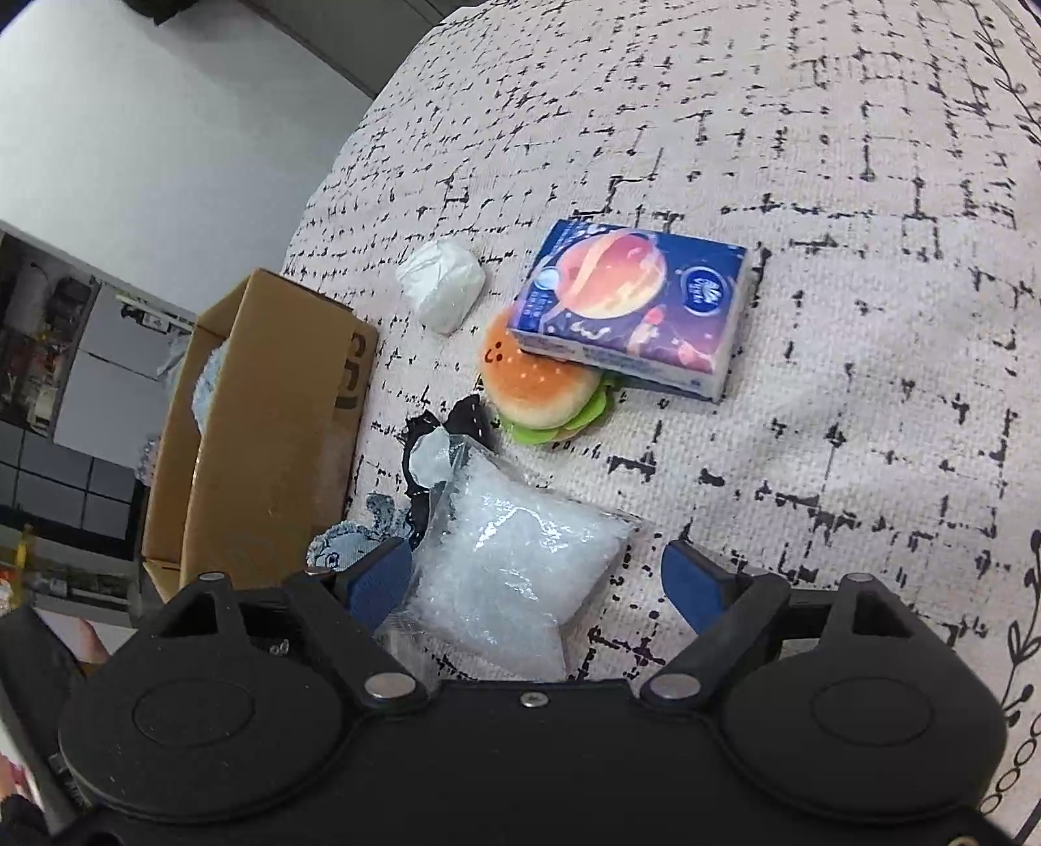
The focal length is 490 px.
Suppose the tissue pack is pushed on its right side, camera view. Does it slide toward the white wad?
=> yes
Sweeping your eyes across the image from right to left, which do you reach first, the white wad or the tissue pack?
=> the tissue pack
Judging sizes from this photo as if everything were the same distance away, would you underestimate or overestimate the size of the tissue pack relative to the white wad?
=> overestimate
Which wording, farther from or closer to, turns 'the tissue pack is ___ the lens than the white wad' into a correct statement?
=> closer to
